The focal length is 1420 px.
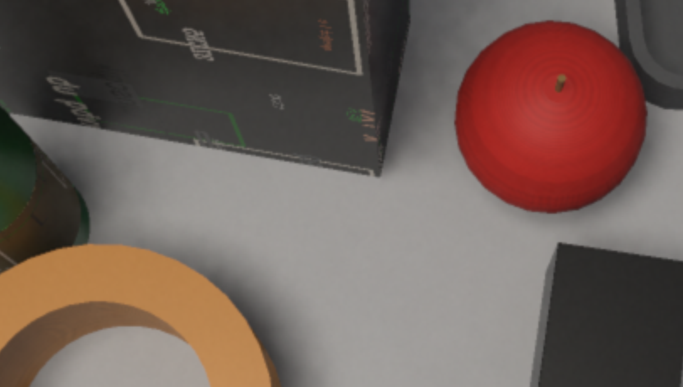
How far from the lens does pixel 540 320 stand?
48.8 centimetres

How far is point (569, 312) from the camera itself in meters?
0.453

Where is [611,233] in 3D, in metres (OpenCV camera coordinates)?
(0.097, 0.014, 0.507)

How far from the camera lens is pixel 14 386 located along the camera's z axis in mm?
488

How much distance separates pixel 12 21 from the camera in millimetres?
427

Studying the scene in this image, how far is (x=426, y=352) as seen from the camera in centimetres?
49.9

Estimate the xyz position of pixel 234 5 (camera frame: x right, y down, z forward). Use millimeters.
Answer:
(-28, -49, 378)

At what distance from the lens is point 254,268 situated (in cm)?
51.0

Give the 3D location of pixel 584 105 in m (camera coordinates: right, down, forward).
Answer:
(0.079, -0.029, 0.457)

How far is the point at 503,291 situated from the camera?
503 millimetres

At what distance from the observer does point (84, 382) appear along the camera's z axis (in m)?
0.503

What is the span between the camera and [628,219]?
0.508m
